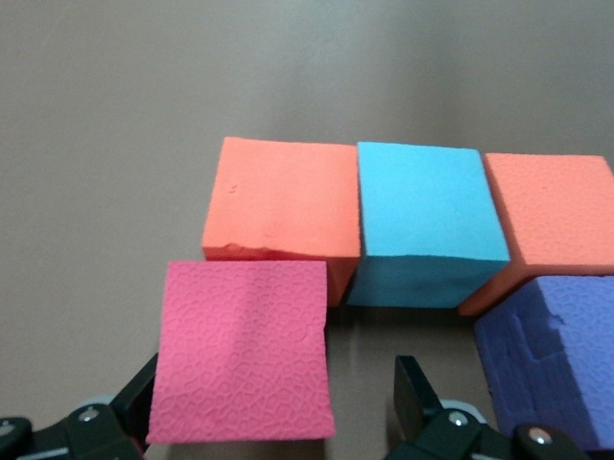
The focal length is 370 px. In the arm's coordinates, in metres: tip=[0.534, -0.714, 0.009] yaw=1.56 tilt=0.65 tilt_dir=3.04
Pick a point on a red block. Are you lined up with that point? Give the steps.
Red block: at (242, 349)
Spot straight below the gripper: (286, 374)
Offset right in the image ≈ -0.014 m
Offset up in the image ≈ -0.001 m
Image right, in the arm's axes = (cos(yaw), sin(yaw)) = (cos(1.56), sin(1.56)) = (0.011, 1.000)
Image up, in the arm's axes = (-sin(yaw), cos(yaw)) = (-1.000, 0.011)
Move = offset right × image right + offset up × image up = -0.014 × (0.011, 1.000) + (-0.001) × (-1.000, 0.011) = (0.001, -0.014) m
New position = tip + move = (0.534, -0.714) + (0.001, -0.014) = (0.535, -0.728) m
Distance to move = √(0.001² + (-0.014)²) = 0.014 m
Lined up (within 0.02 m)? 0.014 < 0.02, so yes
